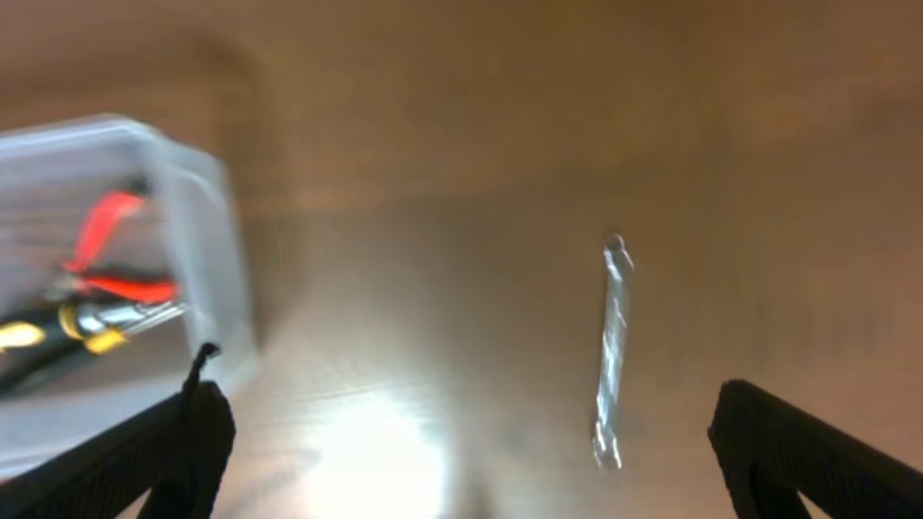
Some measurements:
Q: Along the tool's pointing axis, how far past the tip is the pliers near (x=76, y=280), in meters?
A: 0.253
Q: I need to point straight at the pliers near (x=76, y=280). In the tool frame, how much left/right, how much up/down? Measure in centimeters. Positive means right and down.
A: [-29.4, 11.4]
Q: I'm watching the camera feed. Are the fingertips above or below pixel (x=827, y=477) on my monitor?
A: above
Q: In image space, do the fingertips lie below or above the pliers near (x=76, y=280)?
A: below
